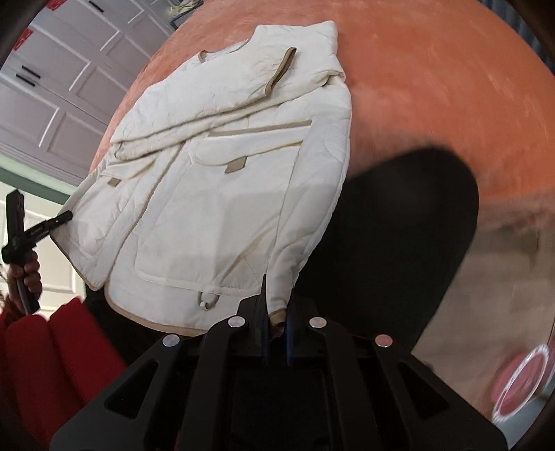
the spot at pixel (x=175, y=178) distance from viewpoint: 24.9 cm
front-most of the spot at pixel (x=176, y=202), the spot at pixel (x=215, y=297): The spot at pixel (x=215, y=297)
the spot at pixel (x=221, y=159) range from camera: 23.0 cm
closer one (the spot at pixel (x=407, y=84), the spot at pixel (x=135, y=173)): The spot at pixel (x=407, y=84)
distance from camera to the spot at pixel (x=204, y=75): 29.8 cm
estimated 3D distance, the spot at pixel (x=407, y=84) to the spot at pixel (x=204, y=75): 33.3 cm
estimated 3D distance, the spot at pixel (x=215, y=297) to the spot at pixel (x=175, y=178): 16.3 cm
